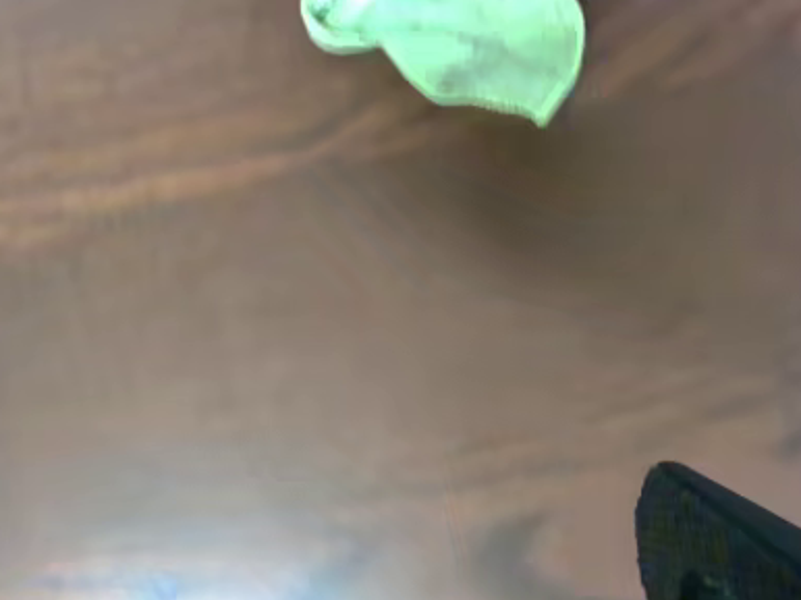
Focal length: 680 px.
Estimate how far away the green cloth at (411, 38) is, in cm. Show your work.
Real size: about 13.1 cm
Edge pixels: (307, 27), (579, 56)
Size in pixels = sqrt((579 - 307)^2 + (56 - 27)^2) = 274 px
Depth = focal length * real size / size in pixels = 680 * 13.1 / 274 = 32.5 cm
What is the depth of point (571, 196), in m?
0.317
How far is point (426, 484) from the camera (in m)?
0.295
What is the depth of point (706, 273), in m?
0.299
